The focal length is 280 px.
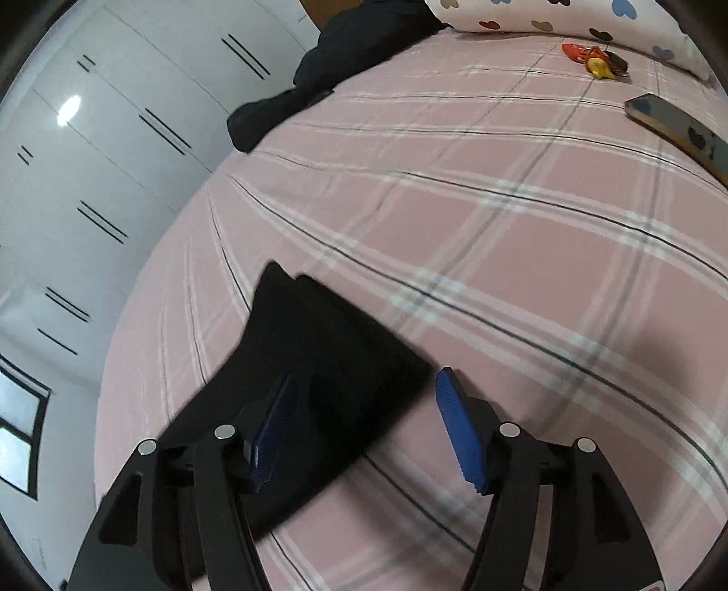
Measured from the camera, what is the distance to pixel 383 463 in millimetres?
118

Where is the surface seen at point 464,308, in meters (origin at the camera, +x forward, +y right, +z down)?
(0.134, 0.047, 0.002)

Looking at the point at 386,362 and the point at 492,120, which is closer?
the point at 386,362

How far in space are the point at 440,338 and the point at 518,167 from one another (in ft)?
0.442

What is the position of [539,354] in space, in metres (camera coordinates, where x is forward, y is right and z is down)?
(0.105, 0.074, 0.022)

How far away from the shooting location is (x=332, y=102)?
493 millimetres

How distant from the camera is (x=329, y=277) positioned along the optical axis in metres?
0.198

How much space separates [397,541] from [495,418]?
0.075 m

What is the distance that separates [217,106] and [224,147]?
0.358 m

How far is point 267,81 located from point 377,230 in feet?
7.536

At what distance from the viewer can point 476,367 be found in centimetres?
11.8

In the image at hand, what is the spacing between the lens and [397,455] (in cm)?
11.7

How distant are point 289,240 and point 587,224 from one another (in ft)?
0.804

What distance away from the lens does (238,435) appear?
0.244 ft

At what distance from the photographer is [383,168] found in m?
0.239

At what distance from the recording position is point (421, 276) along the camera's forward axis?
0.519ft

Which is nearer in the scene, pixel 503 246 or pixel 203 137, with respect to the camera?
pixel 503 246

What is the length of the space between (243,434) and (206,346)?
0.713 feet

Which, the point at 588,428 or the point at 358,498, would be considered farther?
the point at 358,498

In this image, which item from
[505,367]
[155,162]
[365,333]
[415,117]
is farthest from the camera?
[155,162]

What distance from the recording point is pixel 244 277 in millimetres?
273

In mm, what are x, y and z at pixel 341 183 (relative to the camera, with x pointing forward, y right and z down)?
(265, -30, -123)

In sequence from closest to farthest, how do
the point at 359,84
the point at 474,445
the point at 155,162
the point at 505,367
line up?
the point at 474,445 < the point at 505,367 < the point at 359,84 < the point at 155,162
